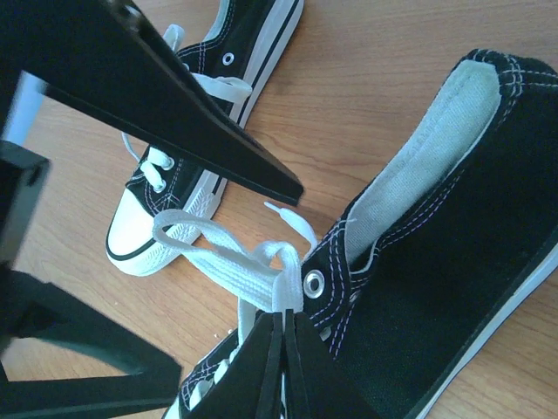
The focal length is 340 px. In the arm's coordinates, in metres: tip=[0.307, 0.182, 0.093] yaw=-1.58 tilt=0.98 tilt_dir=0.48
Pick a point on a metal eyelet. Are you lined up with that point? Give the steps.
Metal eyelet: pixel (315, 283)
Going straight down, the gripper lands at: (353, 334)
Gap right in the picture ≈ -0.003 m
Gap up in the picture ≈ 0.017 m
Picture right, in the arm's axes = (cos(yaw), sin(yaw)) = (cos(-1.58), sin(-1.58)) = (-0.009, -1.000)
Picture up, in the arm's axes = (-sin(yaw), cos(yaw)) = (1.000, -0.009)
Move = gap right · picture right + gap up · picture up = -0.003 · (-0.009, -1.000) + 0.017 · (1.000, -0.009) = (0.017, 0.003) m
Goal = tip + move = (0.307, 0.182) + (0.017, 0.003) = (0.324, 0.185) m
Distance to move = √(0.017² + 0.003²) = 0.017 m
Lined up (within 0.02 m)? 0.017 < 0.02, so yes
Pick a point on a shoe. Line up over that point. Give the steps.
Shoe: pixel (233, 63)
Going straight down, the gripper lands at: (353, 334)
Gap right in the picture ≈ -0.076 m
Gap up in the picture ≈ 0.175 m
Picture right, in the arm's axes = (cos(yaw), sin(yaw)) = (cos(-1.58), sin(-1.58)) = (-0.009, -1.000)
Picture up, in the arm's axes = (-sin(yaw), cos(yaw)) = (1.000, -0.009)
Move = gap right · picture right + gap up · picture up = -0.076 · (-0.009, -1.000) + 0.175 · (1.000, -0.009) = (0.176, 0.074) m
Goal = tip + move = (0.307, 0.182) + (0.176, 0.074) = (0.483, 0.256) m
Distance to move = √(0.176² + 0.074²) = 0.191 m
Lined up before the move (within 0.02 m)? 0.191 ≥ 0.02, so no
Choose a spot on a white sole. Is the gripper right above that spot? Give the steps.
White sole: pixel (545, 268)
Going straight down, the gripper lands at: (353, 334)
Gap right in the picture ≈ 0.065 m
Gap up in the picture ≈ 0.021 m
Picture right, in the arm's axes = (cos(yaw), sin(yaw)) = (cos(-1.58), sin(-1.58)) = (-0.009, -1.000)
Picture up, in the arm's axes = (-sin(yaw), cos(yaw)) = (1.000, -0.009)
Move = gap right · picture right + gap up · picture up = 0.065 · (-0.009, -1.000) + 0.021 · (1.000, -0.009) = (0.020, -0.065) m
Goal = tip + move = (0.307, 0.182) + (0.020, -0.065) = (0.327, 0.117) m
Distance to move = √(0.020² + (-0.065)²) = 0.068 m
Lined up (within 0.02 m)? 0.068 ≥ 0.02, so no
